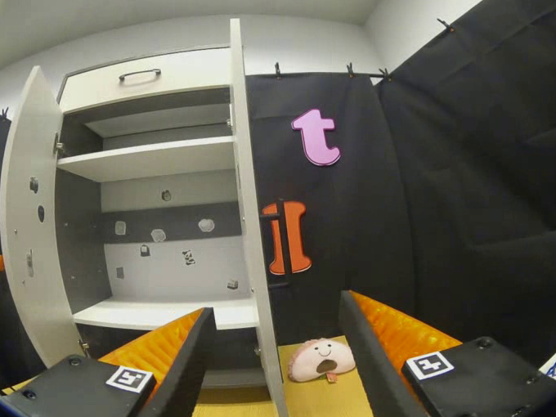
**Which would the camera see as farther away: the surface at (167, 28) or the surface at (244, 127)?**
surface at (167, 28)

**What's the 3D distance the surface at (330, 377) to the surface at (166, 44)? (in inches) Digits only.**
91.1

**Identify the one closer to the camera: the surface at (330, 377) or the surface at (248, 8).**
surface at (330, 377)

